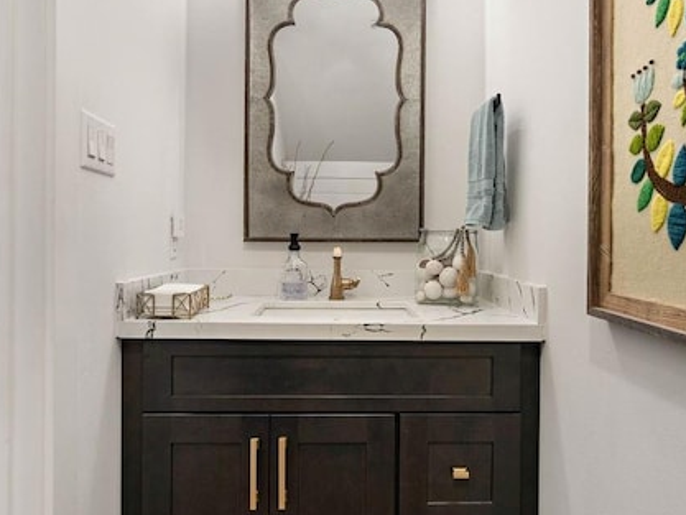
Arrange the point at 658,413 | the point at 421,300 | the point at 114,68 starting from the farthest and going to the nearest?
the point at 421,300 > the point at 114,68 > the point at 658,413

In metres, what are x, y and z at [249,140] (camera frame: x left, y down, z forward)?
(0.35, -0.43, 2.13)

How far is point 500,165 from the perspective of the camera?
1727 millimetres

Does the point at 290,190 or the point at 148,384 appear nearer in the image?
the point at 148,384

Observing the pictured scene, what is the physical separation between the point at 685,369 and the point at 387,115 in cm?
148

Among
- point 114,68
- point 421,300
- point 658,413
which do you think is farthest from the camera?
point 421,300

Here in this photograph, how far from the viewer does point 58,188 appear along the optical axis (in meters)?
1.11

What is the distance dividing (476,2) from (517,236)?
99cm

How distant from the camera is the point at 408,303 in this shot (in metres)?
2.03

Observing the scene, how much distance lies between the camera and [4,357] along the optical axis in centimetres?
108

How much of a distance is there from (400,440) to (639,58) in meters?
1.05

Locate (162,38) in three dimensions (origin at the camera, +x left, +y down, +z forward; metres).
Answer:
(0.57, -0.69, 1.81)

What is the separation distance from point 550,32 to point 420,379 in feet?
3.09

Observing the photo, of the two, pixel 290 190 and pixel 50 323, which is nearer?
pixel 50 323

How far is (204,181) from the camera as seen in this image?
2148 millimetres

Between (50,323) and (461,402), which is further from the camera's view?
(461,402)

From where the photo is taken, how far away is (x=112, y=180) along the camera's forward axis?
4.63 feet

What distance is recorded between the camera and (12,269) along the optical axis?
107 cm

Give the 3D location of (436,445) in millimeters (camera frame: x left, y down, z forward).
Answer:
(-245, 487, 1525)

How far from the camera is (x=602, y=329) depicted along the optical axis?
1.15 m

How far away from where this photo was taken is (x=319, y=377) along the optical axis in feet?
5.01

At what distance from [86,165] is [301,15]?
1.19m

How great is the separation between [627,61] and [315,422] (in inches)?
43.0
